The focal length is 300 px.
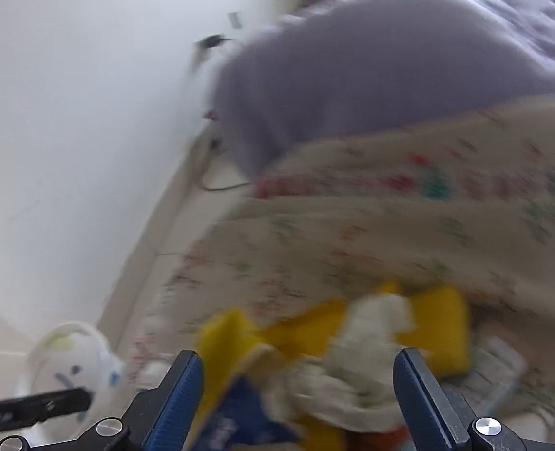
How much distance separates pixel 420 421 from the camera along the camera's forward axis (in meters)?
0.068

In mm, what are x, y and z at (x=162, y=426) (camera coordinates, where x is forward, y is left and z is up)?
(64, 32, -52)

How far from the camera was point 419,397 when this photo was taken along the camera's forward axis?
2.84 inches

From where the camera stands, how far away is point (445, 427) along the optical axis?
0.184ft

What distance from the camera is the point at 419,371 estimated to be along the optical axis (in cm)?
8.0

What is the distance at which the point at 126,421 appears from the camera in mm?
63

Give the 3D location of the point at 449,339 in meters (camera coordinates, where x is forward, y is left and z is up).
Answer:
(0.174, -0.119, -0.077)

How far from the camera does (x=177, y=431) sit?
0.072 metres

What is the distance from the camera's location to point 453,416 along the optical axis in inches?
2.33

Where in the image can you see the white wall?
(55,99)

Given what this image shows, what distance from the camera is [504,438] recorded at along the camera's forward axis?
1.77 inches
